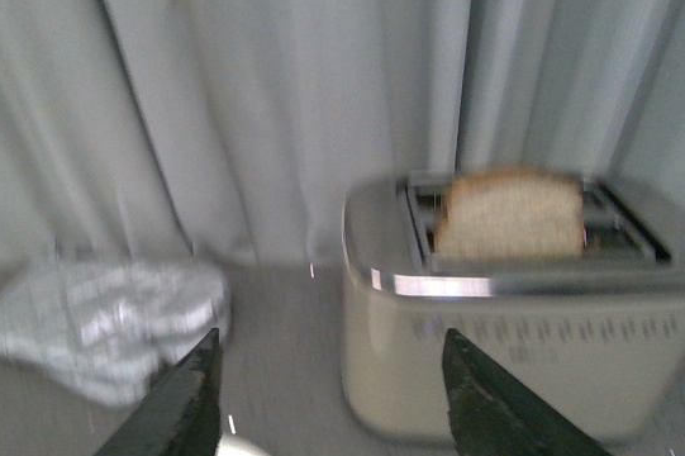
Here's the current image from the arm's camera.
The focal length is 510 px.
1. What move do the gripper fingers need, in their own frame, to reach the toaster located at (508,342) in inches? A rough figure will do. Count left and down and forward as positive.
[-6, 6, 7]
